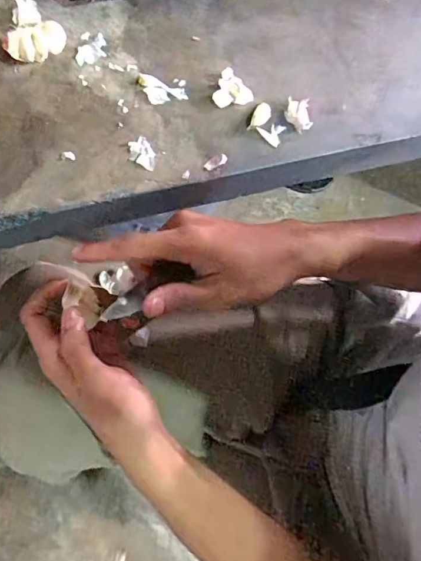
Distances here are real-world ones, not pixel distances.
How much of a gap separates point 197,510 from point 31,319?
0.175 meters

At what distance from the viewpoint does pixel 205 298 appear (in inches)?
12.86

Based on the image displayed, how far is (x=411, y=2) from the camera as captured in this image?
45.0 cm

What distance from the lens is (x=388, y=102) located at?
16.46 inches

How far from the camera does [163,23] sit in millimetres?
368

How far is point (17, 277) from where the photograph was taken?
50.2cm

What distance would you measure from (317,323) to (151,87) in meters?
0.293

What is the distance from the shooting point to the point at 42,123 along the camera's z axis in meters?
0.328

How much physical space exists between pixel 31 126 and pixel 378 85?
1.054 feet

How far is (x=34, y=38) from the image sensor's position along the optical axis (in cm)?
30.4

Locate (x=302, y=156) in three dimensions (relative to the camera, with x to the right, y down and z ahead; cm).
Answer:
(7.6, -11.0, 38.5)

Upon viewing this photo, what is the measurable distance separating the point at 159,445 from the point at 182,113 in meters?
0.256

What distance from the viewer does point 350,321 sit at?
51.7cm

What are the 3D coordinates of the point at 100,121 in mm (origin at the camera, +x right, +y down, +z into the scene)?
(-92, -135, 340)

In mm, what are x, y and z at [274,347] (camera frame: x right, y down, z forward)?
(57, 56, 508)

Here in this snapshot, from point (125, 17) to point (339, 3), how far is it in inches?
8.57

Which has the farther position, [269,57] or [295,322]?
[295,322]

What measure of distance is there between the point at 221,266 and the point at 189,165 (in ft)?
0.307

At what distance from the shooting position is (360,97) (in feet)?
1.343
